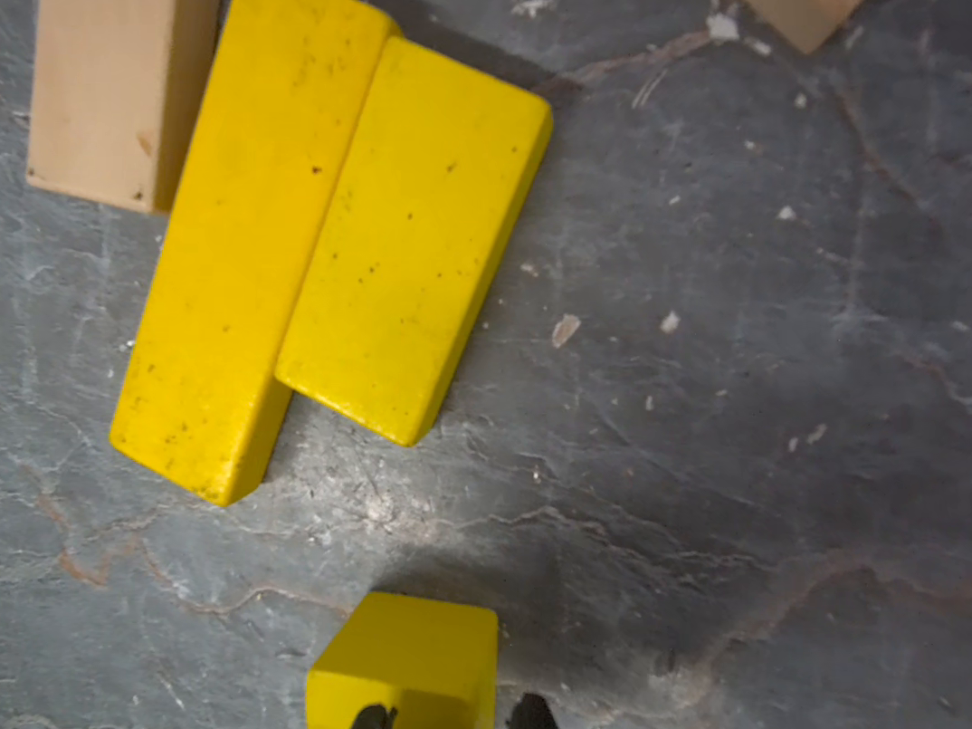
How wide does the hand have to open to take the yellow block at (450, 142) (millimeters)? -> 31 mm.
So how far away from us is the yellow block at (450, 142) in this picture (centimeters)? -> 10.3 cm.
